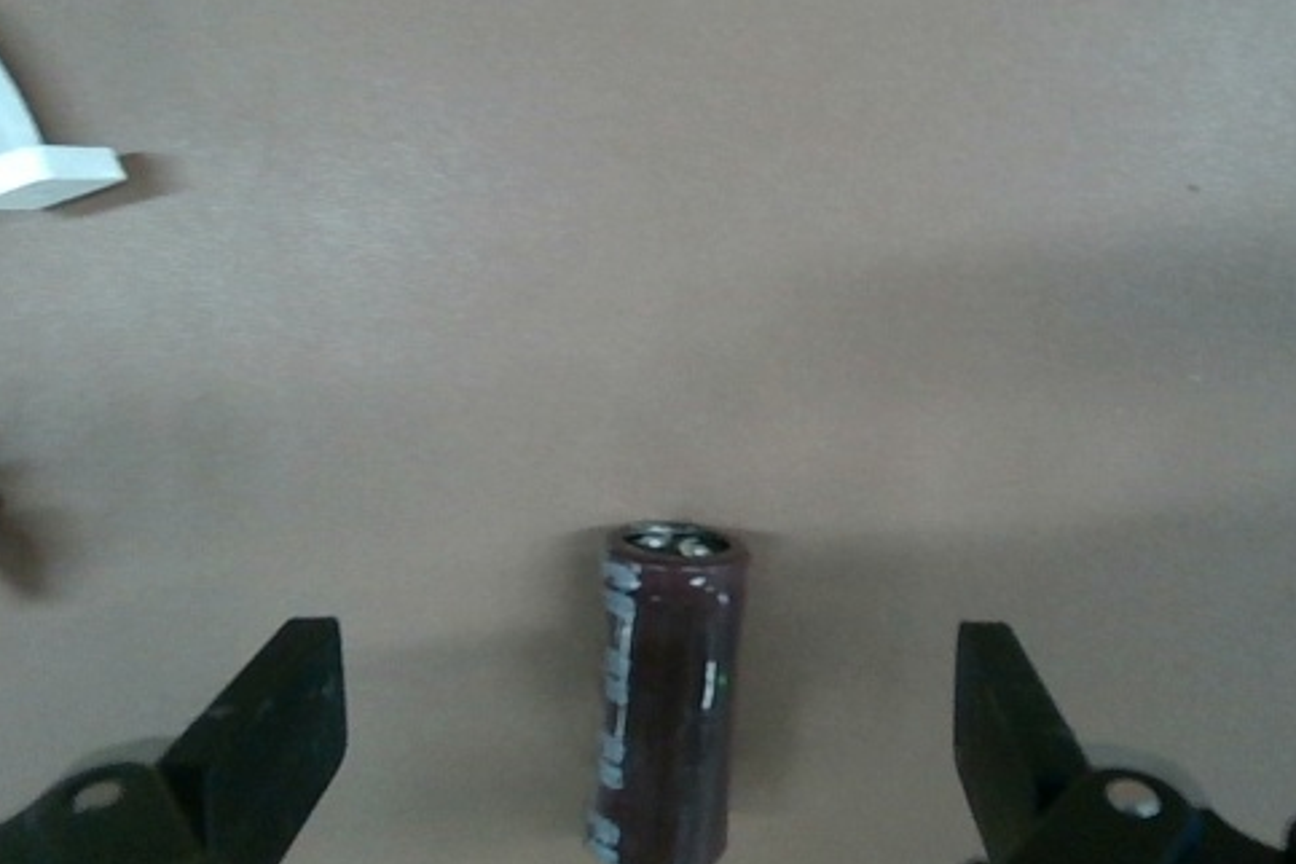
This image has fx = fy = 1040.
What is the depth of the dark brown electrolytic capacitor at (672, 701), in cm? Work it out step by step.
True size ~ 2.4 cm
Endpoints: (606, 698), (732, 704)
Size in the image = sqrt((732 - 606)**2 + (704 - 698)**2) = 126 px
Distance = focal length * true size / size in the image = 1040 * 2.4 / 126 = 19.8 cm
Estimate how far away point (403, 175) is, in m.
0.223
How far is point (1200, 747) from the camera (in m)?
0.218
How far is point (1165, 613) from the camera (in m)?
0.218
